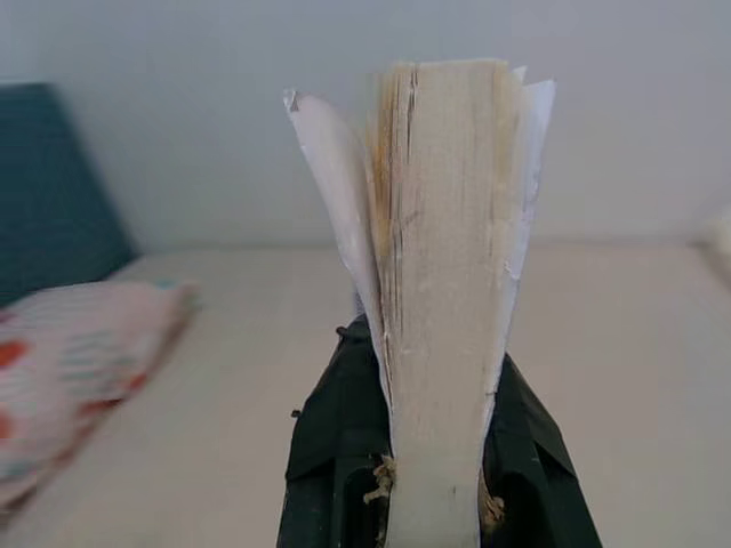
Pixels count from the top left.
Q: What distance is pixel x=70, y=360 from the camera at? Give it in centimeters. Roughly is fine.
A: 64 centimeters
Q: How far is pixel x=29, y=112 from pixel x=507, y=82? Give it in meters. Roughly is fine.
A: 1.13 meters
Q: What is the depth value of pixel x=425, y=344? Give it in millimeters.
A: 69 millimeters
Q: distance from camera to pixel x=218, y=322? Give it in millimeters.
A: 824 millimeters
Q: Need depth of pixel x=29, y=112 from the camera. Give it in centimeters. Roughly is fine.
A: 93 centimeters
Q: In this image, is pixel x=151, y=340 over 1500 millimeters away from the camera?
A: No
